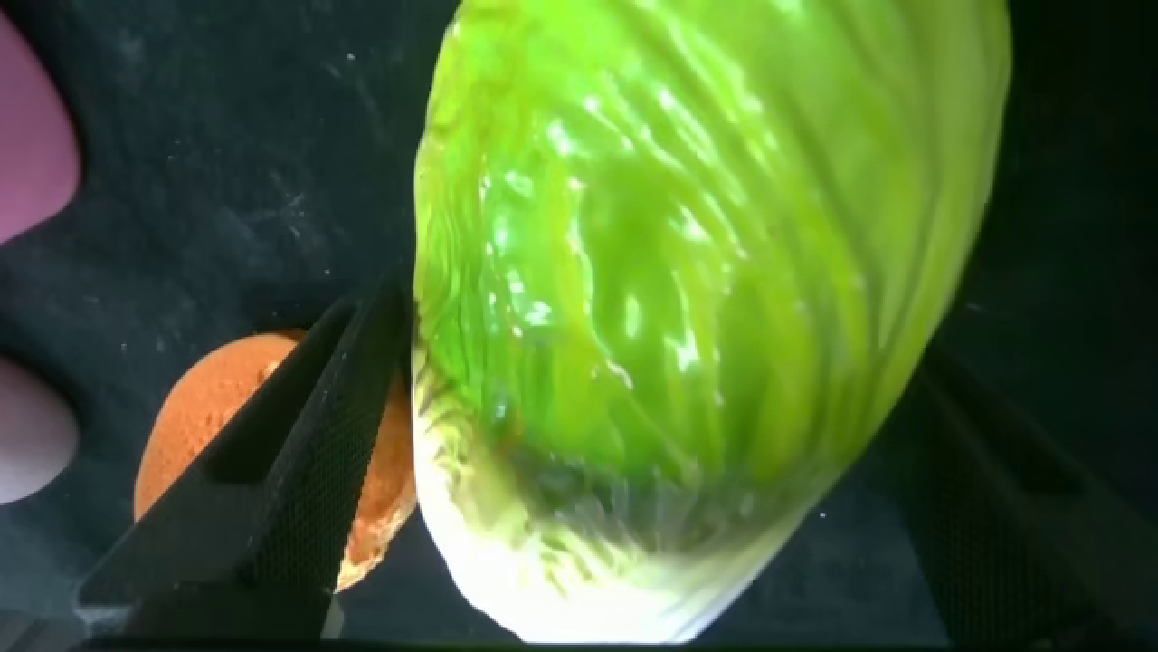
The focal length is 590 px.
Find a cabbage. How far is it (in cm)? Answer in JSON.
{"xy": [706, 172], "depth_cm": 6.6}
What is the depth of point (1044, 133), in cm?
10.3
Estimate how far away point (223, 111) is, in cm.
13.7
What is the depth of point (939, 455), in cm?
8.7
